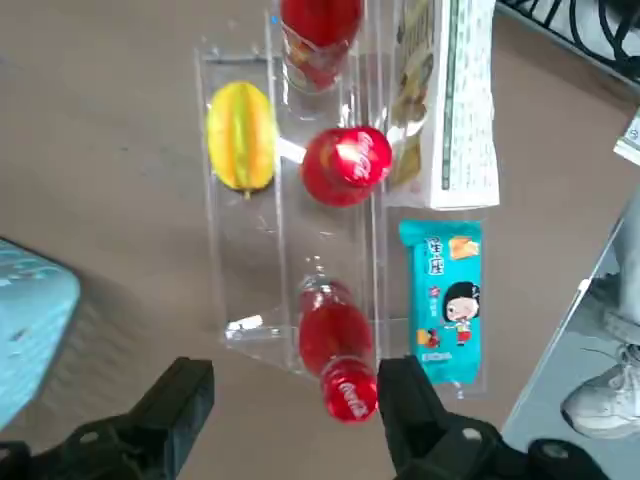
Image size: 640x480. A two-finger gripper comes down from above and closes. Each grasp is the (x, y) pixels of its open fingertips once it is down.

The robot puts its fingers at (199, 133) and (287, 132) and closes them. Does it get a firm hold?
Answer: Yes

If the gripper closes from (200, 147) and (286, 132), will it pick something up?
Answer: Yes

